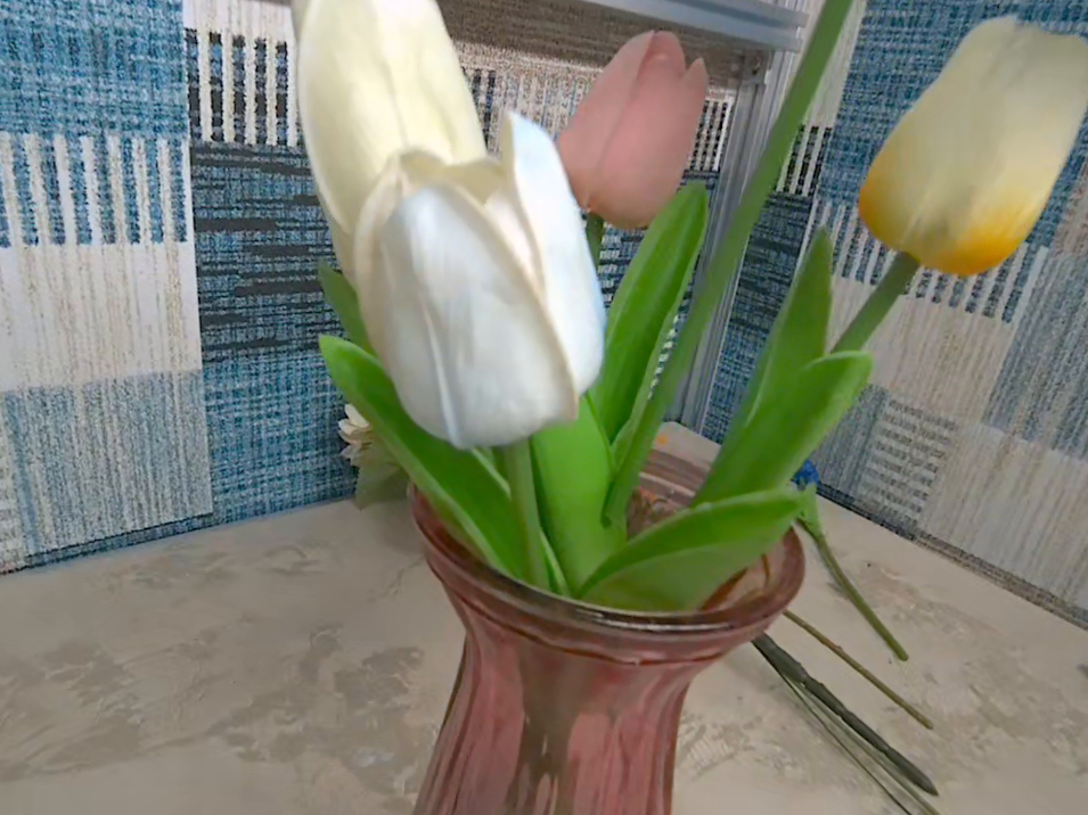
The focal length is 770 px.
The width across the yellow tulip near (960, 178) works out to 0.03 meters.
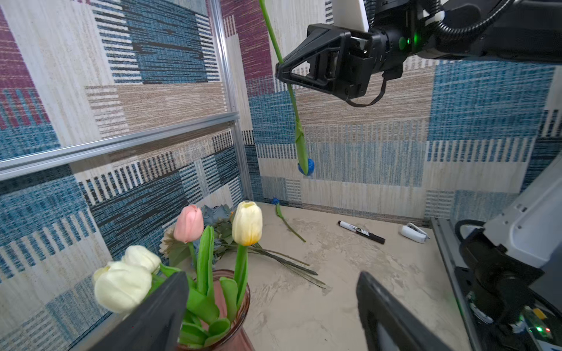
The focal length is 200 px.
The width across the pink tulip near (188, 230) works out to 0.03 meters.
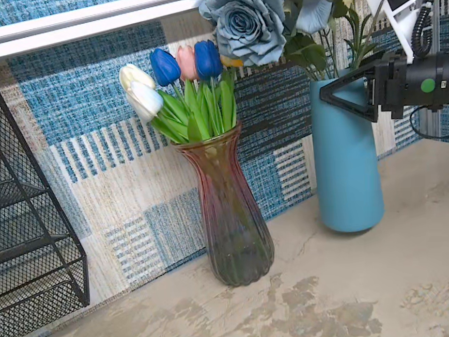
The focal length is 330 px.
The width across the blue vase works out to 0.09 meters.
